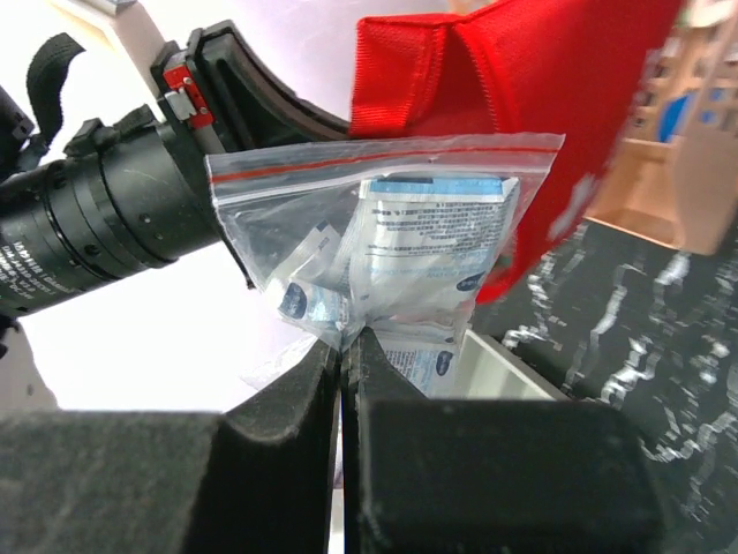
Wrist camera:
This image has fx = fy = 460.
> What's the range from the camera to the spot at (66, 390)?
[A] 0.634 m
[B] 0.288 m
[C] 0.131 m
[A] 0.634 m
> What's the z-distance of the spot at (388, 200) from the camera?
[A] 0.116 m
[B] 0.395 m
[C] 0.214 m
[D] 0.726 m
[A] 0.116 m
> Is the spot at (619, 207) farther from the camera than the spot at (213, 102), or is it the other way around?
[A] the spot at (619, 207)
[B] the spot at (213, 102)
[A] the spot at (619, 207)
